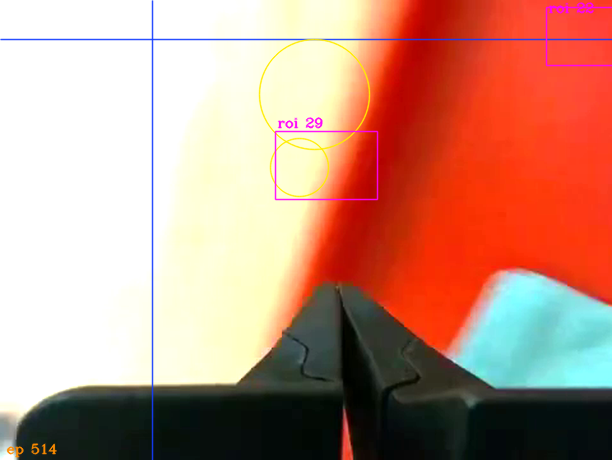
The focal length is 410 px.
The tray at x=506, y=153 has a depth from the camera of 0.170 metres.
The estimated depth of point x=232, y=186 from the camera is 0.210 metres.
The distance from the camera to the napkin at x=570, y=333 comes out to 0.155 metres.
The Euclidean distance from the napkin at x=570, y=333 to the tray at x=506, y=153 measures 0.075 metres.
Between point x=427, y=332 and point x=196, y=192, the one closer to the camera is point x=427, y=332.
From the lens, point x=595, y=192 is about 0.160 metres away.
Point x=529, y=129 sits 0.168 metres from the camera.
